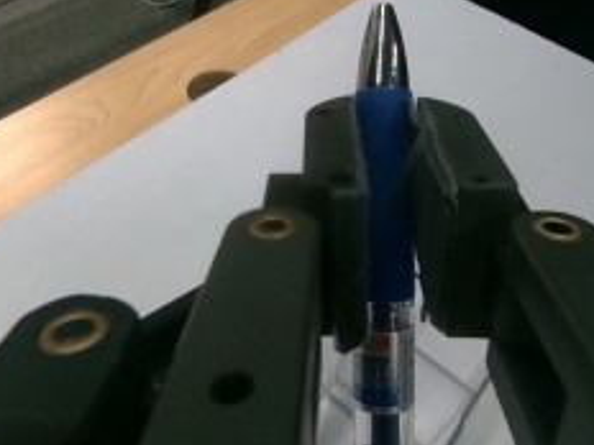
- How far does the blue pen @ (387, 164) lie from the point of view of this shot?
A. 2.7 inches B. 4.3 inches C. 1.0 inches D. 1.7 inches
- B.
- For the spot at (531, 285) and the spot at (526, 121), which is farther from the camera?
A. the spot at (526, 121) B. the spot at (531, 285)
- A.
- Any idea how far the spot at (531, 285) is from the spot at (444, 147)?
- 1.3 inches.
